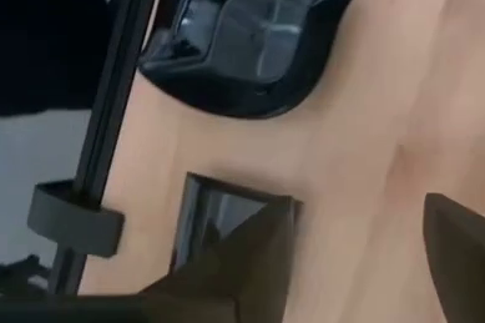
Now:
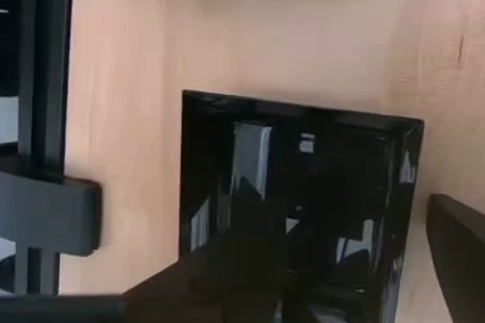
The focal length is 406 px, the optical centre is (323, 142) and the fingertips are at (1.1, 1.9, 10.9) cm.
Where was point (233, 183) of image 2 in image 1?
[206, 222]
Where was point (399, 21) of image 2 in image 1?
[304, 147]
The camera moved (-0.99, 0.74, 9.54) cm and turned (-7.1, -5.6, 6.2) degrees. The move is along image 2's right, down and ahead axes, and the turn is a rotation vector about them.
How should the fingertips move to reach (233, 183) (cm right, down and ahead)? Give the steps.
In image 1: (206, 222)
Lens distortion: small, but the shift is too small to rely on once the turn is undone
Estimated depth ≈ 9.8 cm
Right of the camera = (x − centre x) × depth / focal length = (233 − 323) × 9.8 / 406 = -2.2 cm
Down from the camera = (y − centre y) × depth / focal length = (183 − 142) × 9.8 / 406 = 1.0 cm
Offset = (right, down, depth) − fingertips = (-2.2, 1.0, 9.8) − (1.1, 1.9, 10.9) = (-3.3, -0.9, -1.1) cm
Between the fingers? maybe
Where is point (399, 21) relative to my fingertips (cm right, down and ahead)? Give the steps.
In image 1: (304, 147)
Lens distortion: small
With the camera's turn undone = (304, 147) rotated by (7.1, 5.6, -6.2) degrees = (342, 96)
Disparity in y = 96 − 21 = 75 px
Pixels from centre = 96 − 142 = -46 px
Depth = (focal length × move down − pixels from centre × move ahead) / disparity = (406 × 0.74 − (-46) × 9.54) / 75 = (300.44 − (-438.84)) / 75 = 739.28 / 75 = 9.9 cm
Right of the camera = (x − centre x) × depth / focal length = (399 − 323) × 9.9 / 406 = 1.9 cm
Down from the camera = (y − centre y) × depth / focal length = (21 − 142) × 9.9 / 406 = -3.0 cm
Offset = (right, down, depth) − fingertips = (1.9, -3.0, 9.9) − (1.1, 1.9, 10.9) = (0.8, -4.9, -1.0) cm
Between the fingers? no
